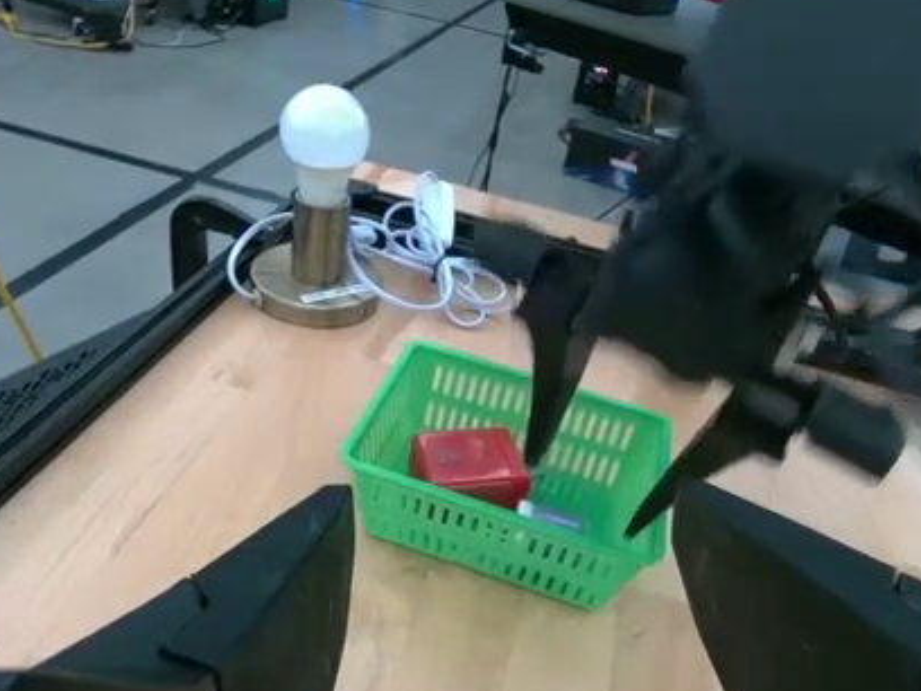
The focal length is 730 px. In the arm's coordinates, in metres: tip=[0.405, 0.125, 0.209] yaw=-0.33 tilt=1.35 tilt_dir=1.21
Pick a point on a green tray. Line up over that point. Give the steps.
Green tray: at (391, 427)
Spot straight below the gripper: below the picture
Offset right in the picture ≈ -0.014 m
Offset up in the picture ≈ 0.235 m
Picture right, in the arm's axes = (cos(yaw), sin(yaw)) = (cos(-0.33), sin(-0.33)) = (0.946, -0.324)
Picture up, in the arm's axes = (-sin(yaw), cos(yaw)) = (0.324, 0.946)
Move = offset right × picture right + offset up × picture up = -0.014 × (0.946, -0.324) + 0.235 × (0.324, 0.946) = (0.063, 0.227) m
Goal = tip + move = (0.405, 0.125) + (0.063, 0.227) = (0.468, 0.352) m
Length of the move = √(0.063² + 0.227²) = 0.236 m
Lined up already (within 0.02 m)? 0.236 ≥ 0.02, so no
